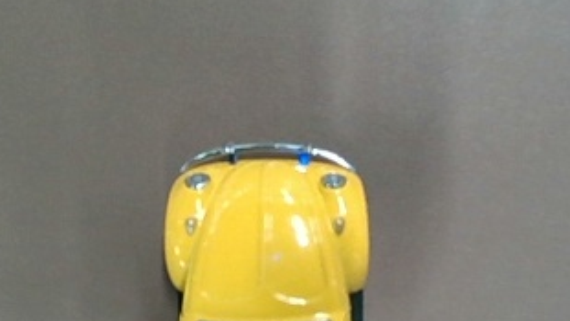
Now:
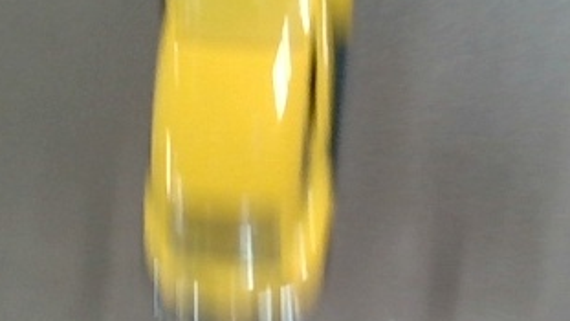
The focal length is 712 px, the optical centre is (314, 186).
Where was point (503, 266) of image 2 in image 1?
out of view
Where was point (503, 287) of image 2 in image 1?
out of view
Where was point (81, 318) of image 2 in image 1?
out of view
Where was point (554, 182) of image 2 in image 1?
out of view
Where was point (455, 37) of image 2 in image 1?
out of view
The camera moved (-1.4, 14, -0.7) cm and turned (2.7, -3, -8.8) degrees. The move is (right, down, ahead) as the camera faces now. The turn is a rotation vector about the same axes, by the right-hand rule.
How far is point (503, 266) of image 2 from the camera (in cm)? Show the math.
Match in image 1: out of view, so can't triangulate
Estimated depth ≈ 18.8 cm
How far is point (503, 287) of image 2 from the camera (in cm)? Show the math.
Match in image 1: out of view, so can't triangulate
Estimated depth ≈ 18.8 cm
